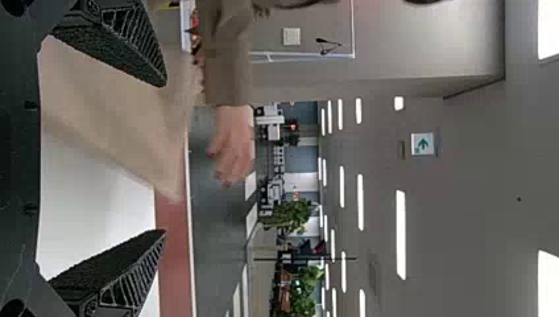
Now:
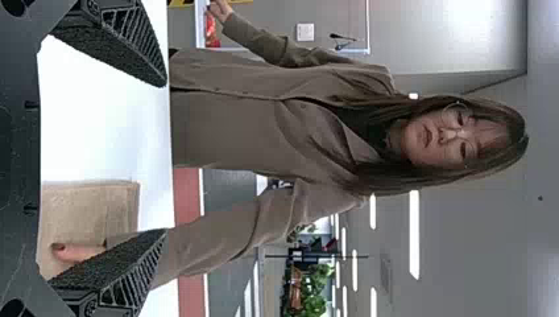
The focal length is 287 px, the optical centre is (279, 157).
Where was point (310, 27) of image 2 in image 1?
[296, 31]
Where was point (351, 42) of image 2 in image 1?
[336, 47]
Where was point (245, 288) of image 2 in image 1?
[234, 293]
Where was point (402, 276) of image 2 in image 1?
[390, 277]
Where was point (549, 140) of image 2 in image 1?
[526, 143]
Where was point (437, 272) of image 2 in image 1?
[423, 273]
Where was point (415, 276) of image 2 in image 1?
[403, 277]
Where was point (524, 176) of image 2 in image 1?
[503, 178]
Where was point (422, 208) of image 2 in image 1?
[408, 209]
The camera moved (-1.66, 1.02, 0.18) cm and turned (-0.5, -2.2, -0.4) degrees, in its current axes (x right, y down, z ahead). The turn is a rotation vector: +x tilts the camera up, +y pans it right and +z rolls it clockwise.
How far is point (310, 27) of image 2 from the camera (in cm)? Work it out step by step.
Same point in image 1: (296, 31)
Lens distortion: small
With the camera's turn undone = (296, 31) rotated by (0.5, 2.2, 0.4) degrees = (308, 28)
Parallax in x = 308 − 310 = -2 px, too small to triangulate
Depth ≈ 207.8 cm
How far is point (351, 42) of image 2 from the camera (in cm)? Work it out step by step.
Same point in image 1: (336, 47)
Lens distortion: small
With the camera's turn undone = (336, 47) rotated by (0.5, 2.2, 0.4) degrees = (349, 44)
Parallax in x = 349 − 351 = -2 px, too small to triangulate
Depth ≈ 203.0 cm
